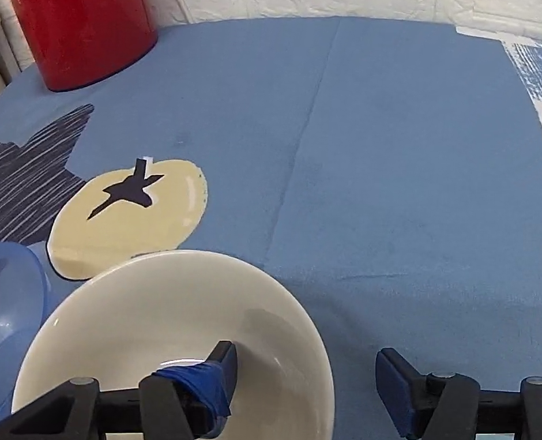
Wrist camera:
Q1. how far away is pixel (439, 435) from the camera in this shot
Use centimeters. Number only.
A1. 6.5

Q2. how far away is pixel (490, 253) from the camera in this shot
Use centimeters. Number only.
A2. 19.7

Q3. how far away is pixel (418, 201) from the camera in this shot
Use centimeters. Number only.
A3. 22.8

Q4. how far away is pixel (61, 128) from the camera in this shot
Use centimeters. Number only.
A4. 34.8

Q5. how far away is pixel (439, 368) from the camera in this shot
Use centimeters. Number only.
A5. 16.4

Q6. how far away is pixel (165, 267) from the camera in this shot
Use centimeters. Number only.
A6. 14.8

